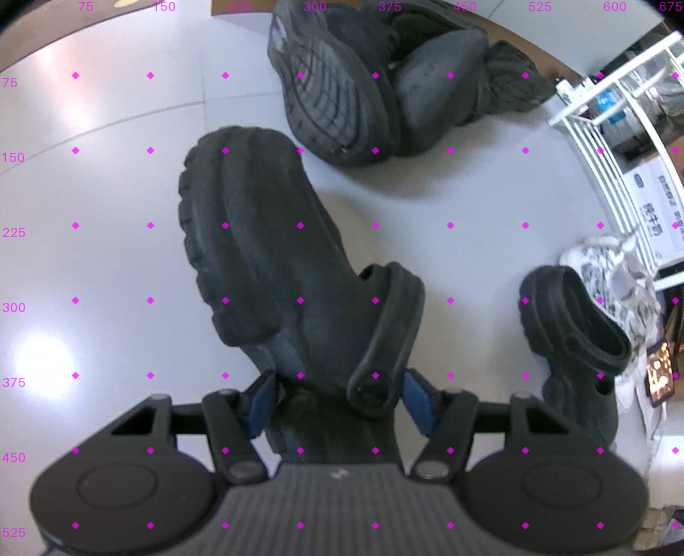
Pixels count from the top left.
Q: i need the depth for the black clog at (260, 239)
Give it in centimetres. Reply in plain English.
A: Judging by eye, the black clog at (260, 239) is 12.6 centimetres from the camera.
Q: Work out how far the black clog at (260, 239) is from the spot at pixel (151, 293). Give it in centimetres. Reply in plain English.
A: The black clog at (260, 239) and the spot at pixel (151, 293) are 15.3 centimetres apart.
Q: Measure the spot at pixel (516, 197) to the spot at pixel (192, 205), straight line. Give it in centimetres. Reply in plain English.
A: The real-world distance between the spot at pixel (516, 197) and the spot at pixel (192, 205) is approximately 41.2 centimetres.
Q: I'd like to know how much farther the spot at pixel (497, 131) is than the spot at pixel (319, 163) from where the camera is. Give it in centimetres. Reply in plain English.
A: The depth offset of the spot at pixel (497, 131) relative to the spot at pixel (319, 163) is 11.2 centimetres.
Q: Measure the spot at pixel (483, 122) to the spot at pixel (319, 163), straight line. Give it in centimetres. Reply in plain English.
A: Going straight from the spot at pixel (483, 122) to the spot at pixel (319, 163) covers 29.8 centimetres.
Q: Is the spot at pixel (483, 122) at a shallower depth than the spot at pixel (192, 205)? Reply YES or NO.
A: NO
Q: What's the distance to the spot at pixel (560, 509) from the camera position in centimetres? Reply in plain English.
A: From the lens, the spot at pixel (560, 509) is about 3.8 centimetres away.
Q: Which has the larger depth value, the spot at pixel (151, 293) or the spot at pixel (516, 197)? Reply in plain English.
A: In terms of distance to the camera, between the spot at pixel (151, 293) and the spot at pixel (516, 197) the larger belongs to the spot at pixel (516, 197).
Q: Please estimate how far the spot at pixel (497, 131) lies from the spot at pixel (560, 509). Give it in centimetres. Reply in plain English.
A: Going straight from the spot at pixel (497, 131) to the spot at pixel (560, 509) covers 51.9 centimetres.
